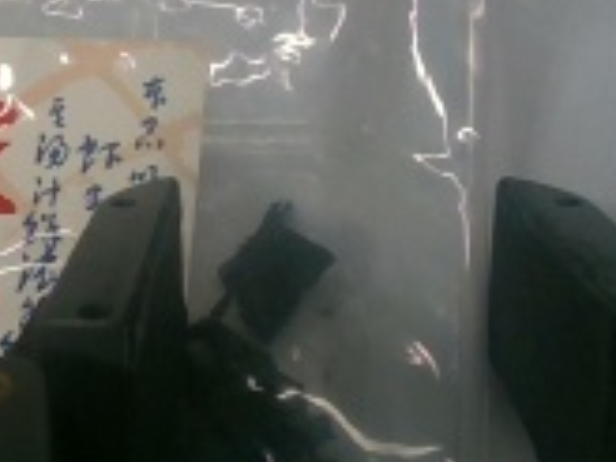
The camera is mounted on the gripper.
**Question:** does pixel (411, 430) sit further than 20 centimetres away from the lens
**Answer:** Nope.

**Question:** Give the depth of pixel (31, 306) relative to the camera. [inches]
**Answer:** 4.1 inches.

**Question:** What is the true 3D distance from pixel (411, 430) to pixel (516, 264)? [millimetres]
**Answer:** 22 millimetres.

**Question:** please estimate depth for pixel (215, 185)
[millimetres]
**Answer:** 104 millimetres.

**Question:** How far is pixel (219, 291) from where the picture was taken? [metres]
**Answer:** 0.099 metres.

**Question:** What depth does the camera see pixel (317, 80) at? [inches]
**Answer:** 4.3 inches.

